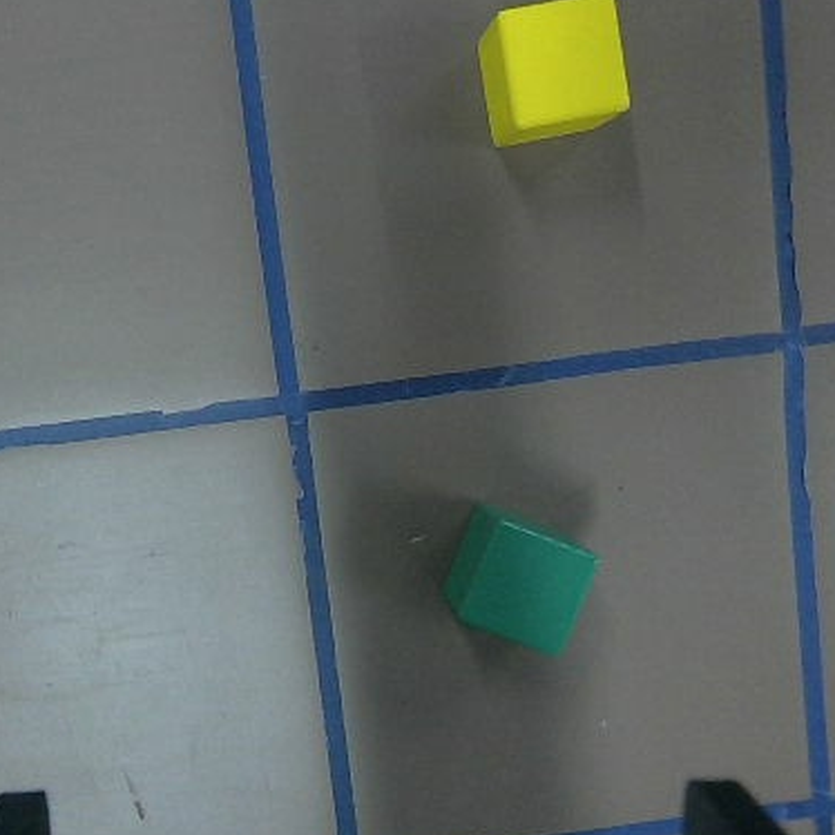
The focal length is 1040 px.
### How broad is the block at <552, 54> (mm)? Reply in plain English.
The block at <552, 54> measures 60 mm across.

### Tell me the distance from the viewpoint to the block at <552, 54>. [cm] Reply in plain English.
From where the picture was taken, the block at <552, 54> is about 43.2 cm away.

